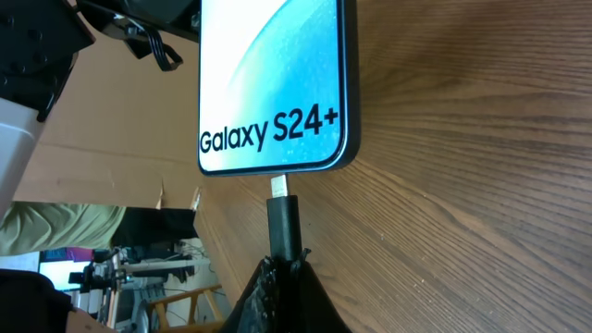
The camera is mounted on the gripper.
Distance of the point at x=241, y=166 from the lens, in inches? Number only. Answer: 4.1
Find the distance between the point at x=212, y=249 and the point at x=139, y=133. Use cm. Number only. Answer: 35.4
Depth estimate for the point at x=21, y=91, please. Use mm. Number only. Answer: 194
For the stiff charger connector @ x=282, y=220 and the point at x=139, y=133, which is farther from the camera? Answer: point at x=139, y=133
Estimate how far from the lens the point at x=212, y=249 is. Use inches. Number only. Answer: 31.1
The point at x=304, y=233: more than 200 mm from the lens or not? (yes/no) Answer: yes
